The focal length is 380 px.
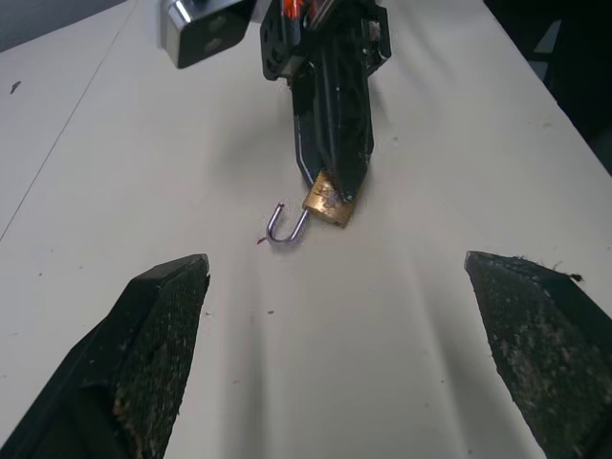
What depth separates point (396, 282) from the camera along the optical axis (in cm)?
16.4

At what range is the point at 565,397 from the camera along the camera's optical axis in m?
0.065

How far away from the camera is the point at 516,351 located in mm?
79

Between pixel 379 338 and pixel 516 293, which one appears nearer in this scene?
pixel 516 293

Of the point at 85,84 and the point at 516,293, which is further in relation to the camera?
the point at 85,84

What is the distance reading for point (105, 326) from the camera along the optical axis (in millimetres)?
65

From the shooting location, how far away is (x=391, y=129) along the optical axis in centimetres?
21.6

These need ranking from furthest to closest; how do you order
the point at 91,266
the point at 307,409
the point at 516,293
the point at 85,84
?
the point at 85,84, the point at 91,266, the point at 307,409, the point at 516,293

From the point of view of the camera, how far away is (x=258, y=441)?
0.146 m

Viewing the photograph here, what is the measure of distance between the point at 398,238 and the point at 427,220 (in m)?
0.016

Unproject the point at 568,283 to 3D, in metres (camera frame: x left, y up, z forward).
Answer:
(-0.050, -0.010, 0.072)

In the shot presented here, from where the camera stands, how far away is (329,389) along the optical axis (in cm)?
14.8

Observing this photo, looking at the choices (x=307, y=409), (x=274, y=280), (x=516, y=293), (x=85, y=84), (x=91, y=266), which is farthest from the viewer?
(x=85, y=84)

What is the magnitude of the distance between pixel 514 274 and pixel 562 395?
0.077 feet

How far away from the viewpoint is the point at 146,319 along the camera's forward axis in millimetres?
65

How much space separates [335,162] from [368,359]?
8.4 cm

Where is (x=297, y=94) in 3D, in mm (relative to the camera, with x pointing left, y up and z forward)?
(5, 75, 206)

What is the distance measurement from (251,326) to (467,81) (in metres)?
0.184

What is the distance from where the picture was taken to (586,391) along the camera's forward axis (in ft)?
0.198

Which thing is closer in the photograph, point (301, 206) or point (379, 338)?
point (379, 338)

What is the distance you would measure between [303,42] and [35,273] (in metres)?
0.229

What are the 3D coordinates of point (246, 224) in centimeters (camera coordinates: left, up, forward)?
(3.3, 0.4, 21.2)

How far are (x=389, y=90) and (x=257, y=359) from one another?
0.579 feet
